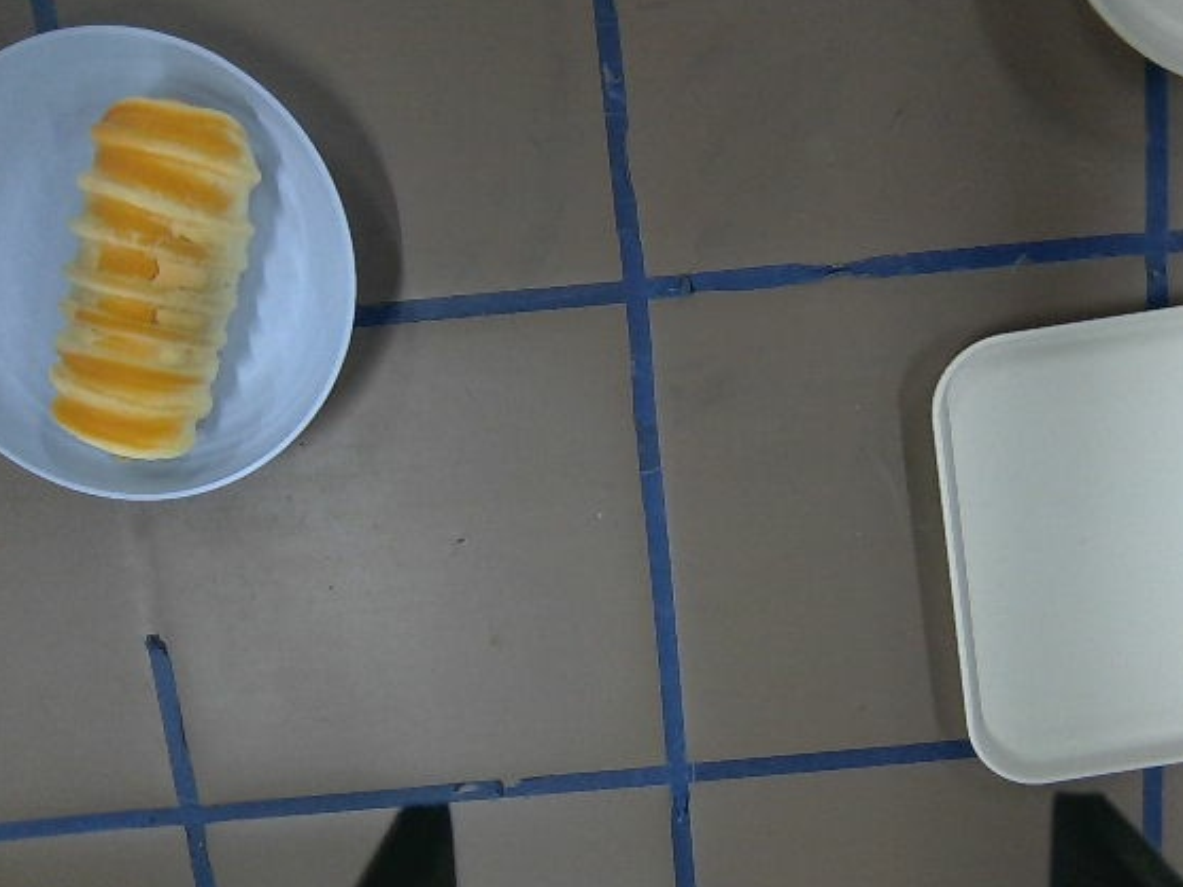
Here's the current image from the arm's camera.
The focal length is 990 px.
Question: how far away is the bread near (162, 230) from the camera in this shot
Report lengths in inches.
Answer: 15.6

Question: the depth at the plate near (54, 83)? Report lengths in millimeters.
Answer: 417

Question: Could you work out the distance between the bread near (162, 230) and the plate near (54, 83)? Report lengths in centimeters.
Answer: 9.2

